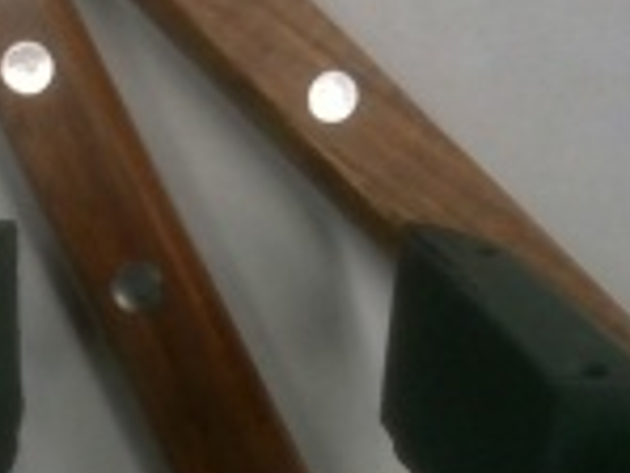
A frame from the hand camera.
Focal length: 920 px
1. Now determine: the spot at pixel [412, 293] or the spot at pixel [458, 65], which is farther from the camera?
spot at pixel [458, 65]
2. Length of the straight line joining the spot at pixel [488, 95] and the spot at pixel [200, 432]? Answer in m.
0.058
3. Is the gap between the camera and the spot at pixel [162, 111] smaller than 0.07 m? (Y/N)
N
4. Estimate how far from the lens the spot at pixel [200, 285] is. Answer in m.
0.106
